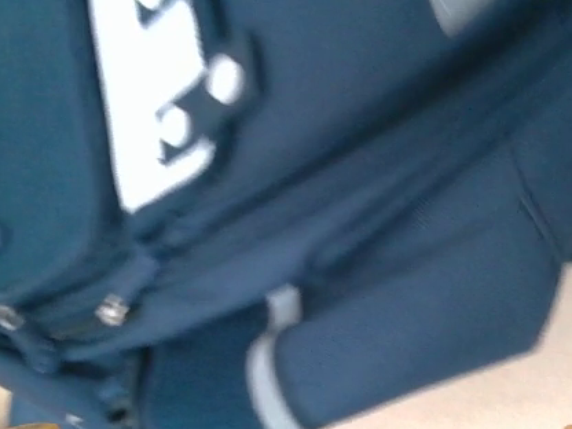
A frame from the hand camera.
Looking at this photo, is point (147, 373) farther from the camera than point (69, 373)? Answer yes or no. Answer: No.
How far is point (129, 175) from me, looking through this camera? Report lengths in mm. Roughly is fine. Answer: Approximately 217mm.
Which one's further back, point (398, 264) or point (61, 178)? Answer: Point (61, 178).
